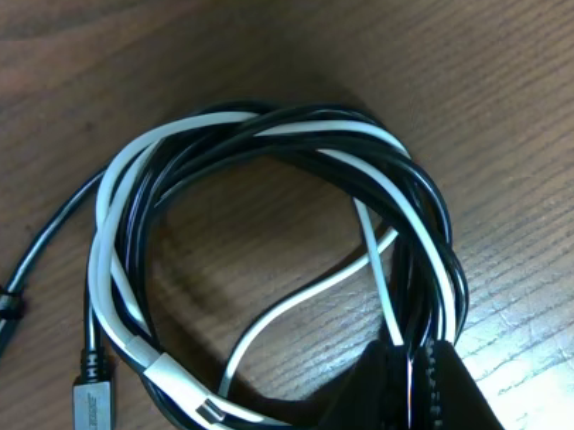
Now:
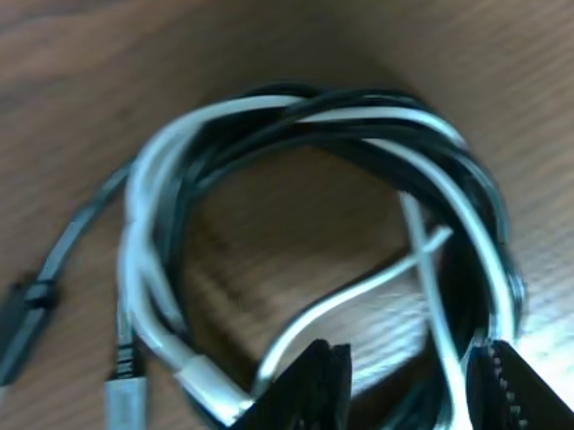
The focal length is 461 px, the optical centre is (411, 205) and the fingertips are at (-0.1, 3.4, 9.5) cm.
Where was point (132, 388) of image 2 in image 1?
[99, 392]
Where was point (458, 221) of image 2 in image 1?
[405, 224]
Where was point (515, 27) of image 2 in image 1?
[456, 44]
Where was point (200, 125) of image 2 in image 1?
[161, 140]
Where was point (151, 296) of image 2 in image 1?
[116, 303]
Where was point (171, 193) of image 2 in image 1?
[134, 204]
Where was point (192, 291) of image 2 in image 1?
[157, 296]
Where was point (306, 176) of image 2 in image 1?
[264, 184]
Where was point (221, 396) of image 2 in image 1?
[187, 396]
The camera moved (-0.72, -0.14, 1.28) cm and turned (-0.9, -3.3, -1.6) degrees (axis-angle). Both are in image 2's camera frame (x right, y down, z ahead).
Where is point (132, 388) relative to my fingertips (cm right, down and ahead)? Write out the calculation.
In image 1: (99, 392)
Lens distortion: small
Corrected for the turn = (99, 392) rotated by (0.9, 3.3, 1.6) degrees = (133, 369)
Parallax in y = 369 − 388 = -19 px
Pixels from centre = 369 − 205 = 164 px
Depth = (focal length × move down − pixels from centre × move ahead) / parallax = (461 × (-0.14) − 164 × 1.28) / (-19) = (-64.54 − 209.92) / (-19) = -274.46 / (-19) = 14.4 cm
Right of the camera ≈ -8.9 cm
Down from the camera ≈ 5.8 cm
Offset = (right, down, depth) − fingertips = (-8.9, 5.8, 14.4) − (-0.1, 3.4, 9.5) = (-8.8, 2.4, 4.9) cm
Between the fingers? no
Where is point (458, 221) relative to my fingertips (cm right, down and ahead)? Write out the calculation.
In image 1: (405, 224)
Lens distortion: small
Corrected for the turn = (405, 224) rotated by (0.9, 3.3, 1.6) degrees = (431, 217)
Parallax in x = 431 − 458 = -27 px
Pixels from centre = 431 − 411 = 20 px
Depth = (focal length × move right − pixels from centre × move ahead) / parallax = (461 × (-0.72) − 20 × 1.28) / (-27) = (-331.92 − 25.6) / (-27) = -357.52 / (-27) = 13.2 cm
Right of the camera = (x − centre x) × depth / focal length = (458 − 411) × 13.2 / 461 = 1.3 cm
Down from the camera = (y − centre y) × depth / focal length = (221 − 205) × 13.2 / 461 = 0.5 cm
Offset = (right, down, depth) − fingertips = (1.3, 0.5, 13.2) − (-0.1, 3.4, 9.5) = (1.4, -2.9, 3.7) cm
Between the fingers? no
